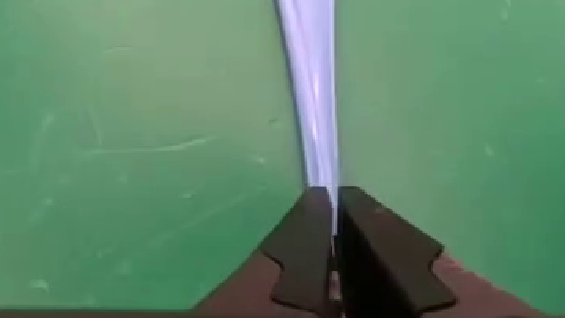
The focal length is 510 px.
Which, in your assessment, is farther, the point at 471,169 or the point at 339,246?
the point at 471,169

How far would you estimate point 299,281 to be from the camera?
66 millimetres

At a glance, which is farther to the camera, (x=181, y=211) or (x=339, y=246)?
(x=181, y=211)

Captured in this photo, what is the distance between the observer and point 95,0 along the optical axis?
14.4 centimetres

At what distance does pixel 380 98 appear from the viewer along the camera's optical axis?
15.2 cm

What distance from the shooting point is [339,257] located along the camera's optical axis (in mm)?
96

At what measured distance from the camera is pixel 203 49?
14.7 centimetres

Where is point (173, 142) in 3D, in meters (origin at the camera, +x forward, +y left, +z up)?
(0.144, 0.031, 0.005)

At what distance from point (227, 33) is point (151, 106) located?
0.03 meters

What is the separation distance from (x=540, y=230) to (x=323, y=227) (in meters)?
0.10

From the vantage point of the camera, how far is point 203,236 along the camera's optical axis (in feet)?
0.47

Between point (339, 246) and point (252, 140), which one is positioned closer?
point (339, 246)

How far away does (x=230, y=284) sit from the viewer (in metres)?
0.07

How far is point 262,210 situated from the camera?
14.6cm

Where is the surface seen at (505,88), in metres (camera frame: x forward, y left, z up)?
(0.157, -0.069, 0.022)

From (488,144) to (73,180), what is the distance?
0.398 feet

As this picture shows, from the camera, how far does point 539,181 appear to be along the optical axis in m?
0.16

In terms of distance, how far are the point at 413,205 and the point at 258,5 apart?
0.07 metres

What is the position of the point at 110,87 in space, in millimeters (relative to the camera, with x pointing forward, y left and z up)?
(143, 49, 20)

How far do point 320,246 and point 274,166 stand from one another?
0.234 feet

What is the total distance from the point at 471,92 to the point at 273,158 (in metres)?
0.07
